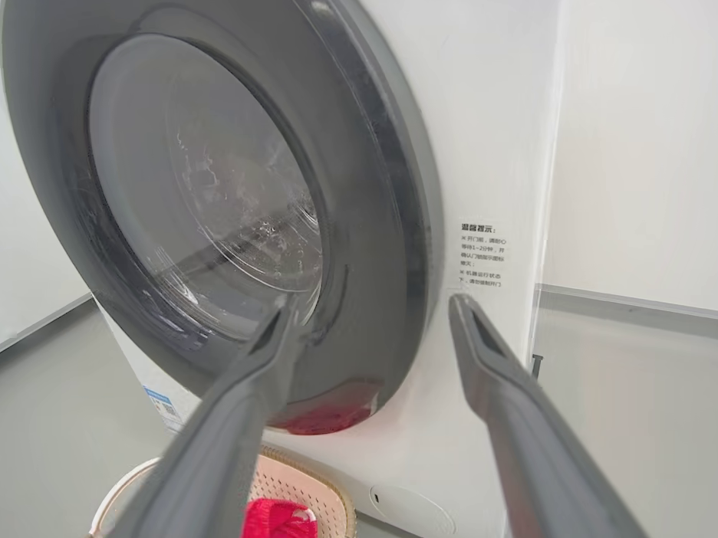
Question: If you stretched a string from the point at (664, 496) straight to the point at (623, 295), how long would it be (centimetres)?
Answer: around 39.8 centimetres

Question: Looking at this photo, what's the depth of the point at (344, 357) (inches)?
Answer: around 11.3 inches

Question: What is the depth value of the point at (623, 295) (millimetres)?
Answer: around 778 millimetres

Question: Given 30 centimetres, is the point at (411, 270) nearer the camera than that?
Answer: yes

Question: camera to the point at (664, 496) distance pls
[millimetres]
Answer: around 502 millimetres

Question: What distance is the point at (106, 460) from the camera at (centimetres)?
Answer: around 63.4 centimetres

